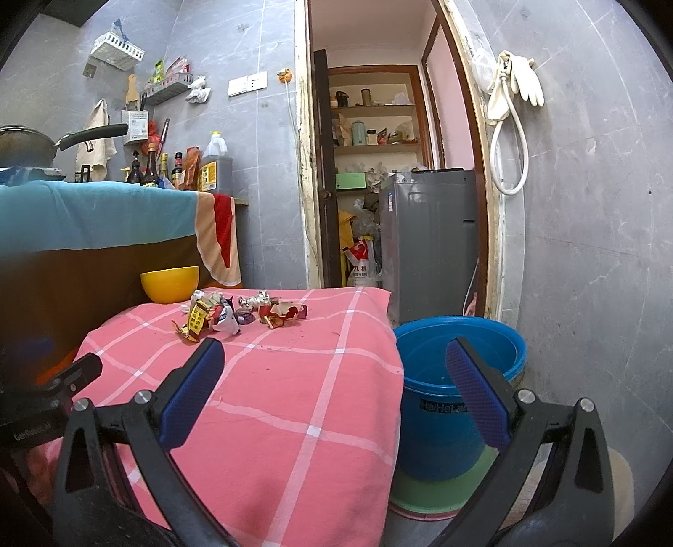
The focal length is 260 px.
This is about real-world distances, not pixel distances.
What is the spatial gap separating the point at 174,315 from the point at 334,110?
212.7 cm

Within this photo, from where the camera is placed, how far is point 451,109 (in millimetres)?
1387

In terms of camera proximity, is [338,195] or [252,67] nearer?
[252,67]

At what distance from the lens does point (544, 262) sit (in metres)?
0.67

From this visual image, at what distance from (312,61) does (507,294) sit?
4.183ft

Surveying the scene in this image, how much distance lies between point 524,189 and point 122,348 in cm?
120.8

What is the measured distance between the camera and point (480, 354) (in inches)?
17.97

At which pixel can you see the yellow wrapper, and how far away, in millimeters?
(196, 320), 308 millimeters

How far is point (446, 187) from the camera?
1.17 meters

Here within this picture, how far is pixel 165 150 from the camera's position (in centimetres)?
90.4

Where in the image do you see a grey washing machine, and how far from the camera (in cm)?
(429, 240), 122.0 cm

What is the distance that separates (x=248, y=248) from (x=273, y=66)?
76.2 centimetres

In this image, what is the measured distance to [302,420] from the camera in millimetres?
176

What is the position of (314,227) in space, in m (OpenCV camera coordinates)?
(-0.061, -0.142, 0.914)

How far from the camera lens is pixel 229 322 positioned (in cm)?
30.2

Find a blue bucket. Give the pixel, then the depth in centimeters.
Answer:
(429, 436), 33.2 centimeters

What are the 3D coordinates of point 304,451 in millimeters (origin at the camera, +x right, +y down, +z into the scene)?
(-20, 131, 150)

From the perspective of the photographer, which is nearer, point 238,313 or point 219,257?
point 238,313

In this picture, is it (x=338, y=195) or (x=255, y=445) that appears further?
(x=338, y=195)

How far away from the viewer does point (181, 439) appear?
6.2cm
